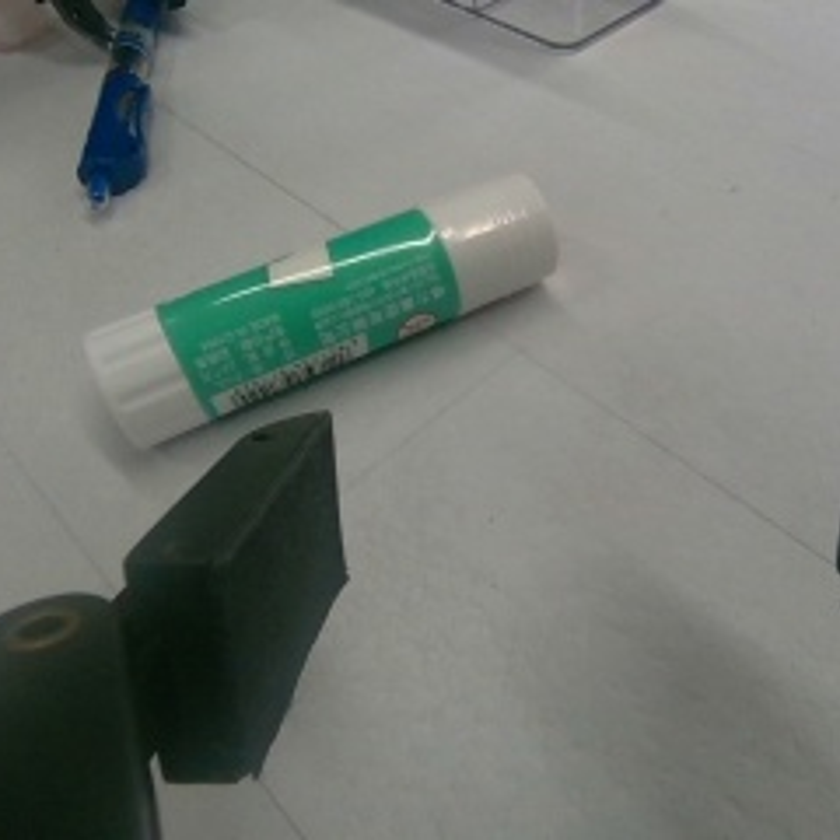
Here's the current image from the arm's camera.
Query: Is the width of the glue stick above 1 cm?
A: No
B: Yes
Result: B
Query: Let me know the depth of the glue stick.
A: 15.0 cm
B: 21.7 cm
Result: A
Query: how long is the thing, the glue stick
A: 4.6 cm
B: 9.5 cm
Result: B
